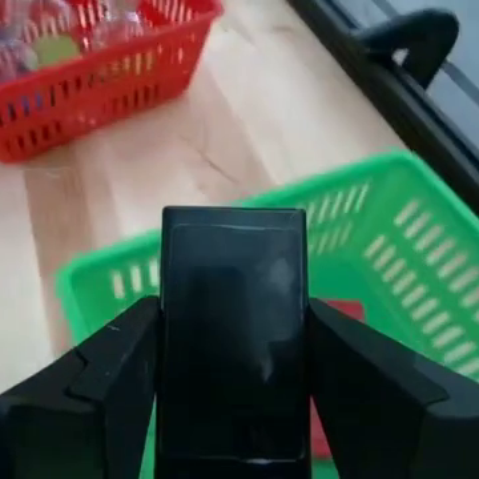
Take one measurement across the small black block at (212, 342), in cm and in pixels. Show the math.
Real span ≈ 3.2 cm
Edge pixels: (161, 342), (304, 342)
Span in the image = 304 - 161 = 143 px
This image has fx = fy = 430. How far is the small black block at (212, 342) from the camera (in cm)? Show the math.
Distance from the camera = focal length × real span / span in the image = 430 × 3.2 / 143 = 9.6 cm
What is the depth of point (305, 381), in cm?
9.5
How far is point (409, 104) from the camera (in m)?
0.268
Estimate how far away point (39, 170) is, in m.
0.241
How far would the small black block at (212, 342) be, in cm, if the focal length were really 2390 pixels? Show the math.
Distance from the camera = focal length × real span / span in the image = 2390 × 3.2 / 143 = 53.5 cm
